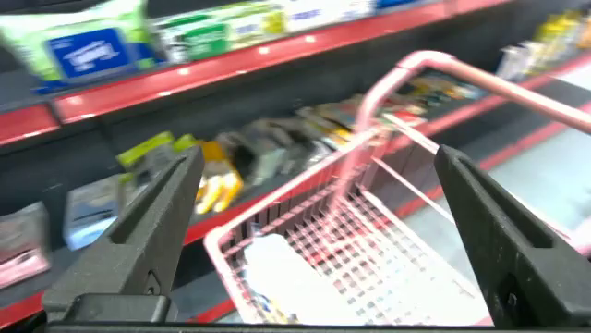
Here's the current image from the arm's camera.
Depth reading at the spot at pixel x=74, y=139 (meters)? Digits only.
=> 0.810
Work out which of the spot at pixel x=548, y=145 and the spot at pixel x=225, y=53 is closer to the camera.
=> spot at pixel x=225, y=53
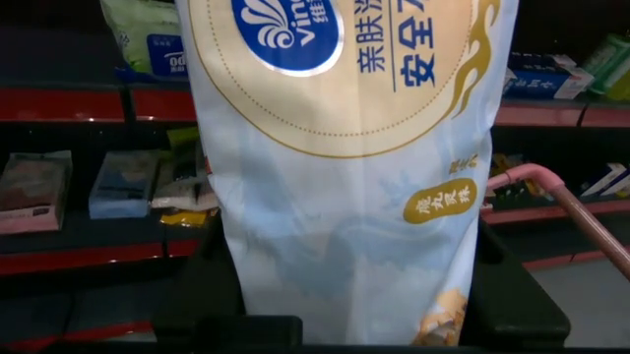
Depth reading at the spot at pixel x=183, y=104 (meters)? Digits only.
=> 0.449
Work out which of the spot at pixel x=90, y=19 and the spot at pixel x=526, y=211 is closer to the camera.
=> spot at pixel x=90, y=19
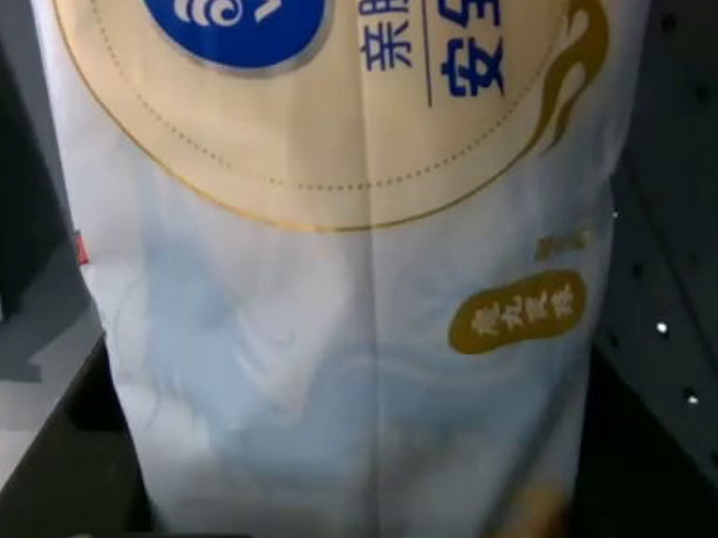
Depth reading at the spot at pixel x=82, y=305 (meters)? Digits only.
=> 0.205
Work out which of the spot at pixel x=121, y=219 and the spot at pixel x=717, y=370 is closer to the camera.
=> spot at pixel x=121, y=219
